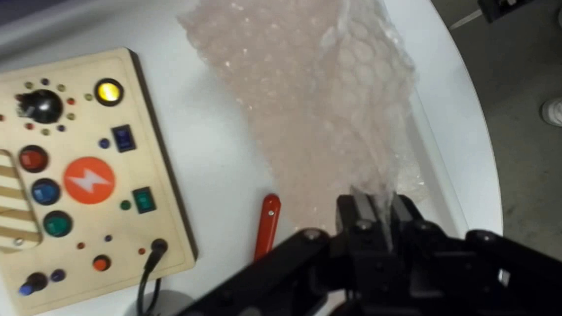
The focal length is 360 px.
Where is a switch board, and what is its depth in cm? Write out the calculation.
Position in the image: (86, 226)
Edges: (40, 65), (107, 293)
Apparent size = √((107 − 40)² + (293 − 65)²) = 238 px
Real size ≈ 20.4 cm
Depth = focal length × real size ÷ apparent size = 360 × 20.4 ÷ 238 = 30.9 cm
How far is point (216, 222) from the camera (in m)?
0.349
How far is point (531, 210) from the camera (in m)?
1.303
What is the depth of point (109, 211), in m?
0.318
